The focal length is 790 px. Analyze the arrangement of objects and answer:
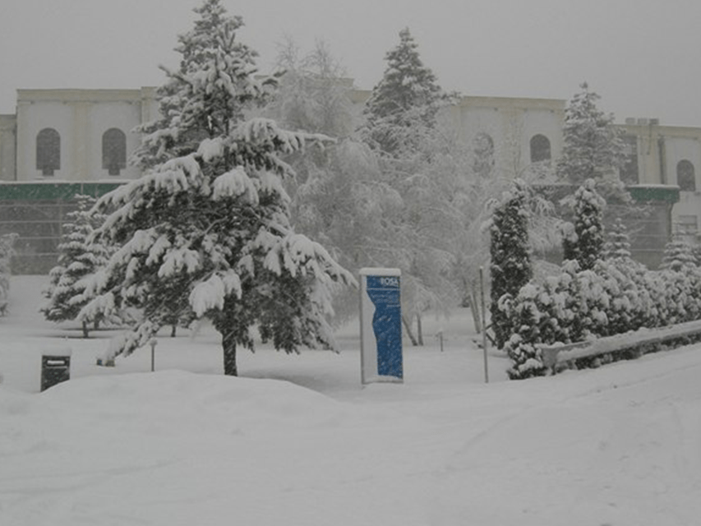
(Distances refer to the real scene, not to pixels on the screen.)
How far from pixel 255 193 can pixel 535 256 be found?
2341cm

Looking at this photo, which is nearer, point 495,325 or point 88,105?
point 495,325

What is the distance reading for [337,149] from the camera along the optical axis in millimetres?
25522

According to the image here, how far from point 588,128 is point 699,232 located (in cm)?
2377

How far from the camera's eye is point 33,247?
150 ft

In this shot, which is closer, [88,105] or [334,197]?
[334,197]

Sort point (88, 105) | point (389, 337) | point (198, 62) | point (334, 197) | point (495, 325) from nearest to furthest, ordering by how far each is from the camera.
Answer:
1. point (389, 337)
2. point (495, 325)
3. point (334, 197)
4. point (198, 62)
5. point (88, 105)

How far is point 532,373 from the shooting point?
15.3 metres

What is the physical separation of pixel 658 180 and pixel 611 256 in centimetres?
2528

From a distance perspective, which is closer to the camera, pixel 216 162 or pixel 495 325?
pixel 216 162

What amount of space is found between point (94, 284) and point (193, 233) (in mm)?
2203

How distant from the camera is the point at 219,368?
1975cm

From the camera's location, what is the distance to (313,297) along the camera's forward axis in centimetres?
1588

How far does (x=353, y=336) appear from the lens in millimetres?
31962

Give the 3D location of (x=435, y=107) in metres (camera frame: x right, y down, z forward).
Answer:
(3.50, -6.38, 32.10)

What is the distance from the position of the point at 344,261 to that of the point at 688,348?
10979 mm

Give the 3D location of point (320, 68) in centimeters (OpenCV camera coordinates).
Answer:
(-102, -653, 2644)

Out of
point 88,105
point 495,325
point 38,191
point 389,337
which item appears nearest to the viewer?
point 389,337

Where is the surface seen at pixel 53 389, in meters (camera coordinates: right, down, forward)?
(-3.96, 1.69, 10.61)

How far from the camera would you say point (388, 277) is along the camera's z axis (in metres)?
15.1

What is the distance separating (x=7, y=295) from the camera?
41.2 m

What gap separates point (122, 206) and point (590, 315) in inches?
392

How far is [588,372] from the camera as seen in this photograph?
591 inches
